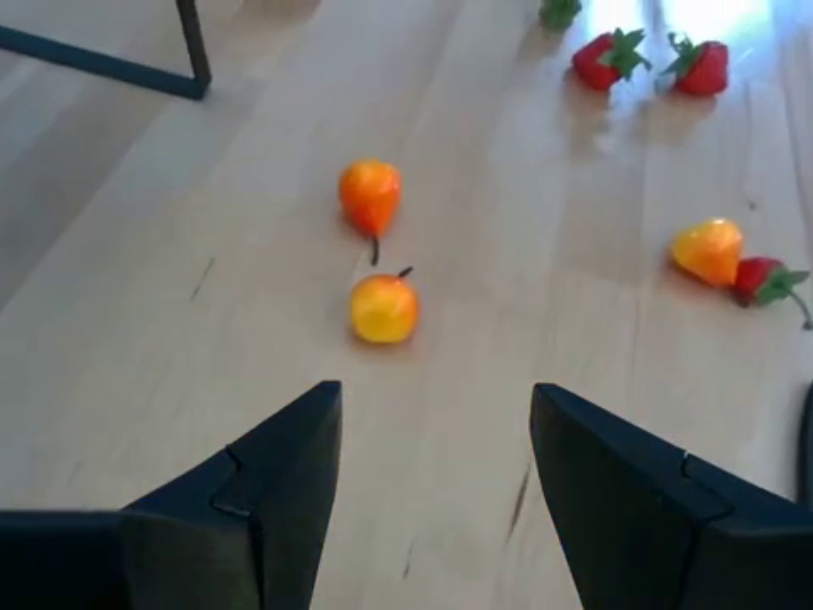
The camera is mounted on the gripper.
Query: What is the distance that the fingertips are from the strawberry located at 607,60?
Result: 32.0 cm
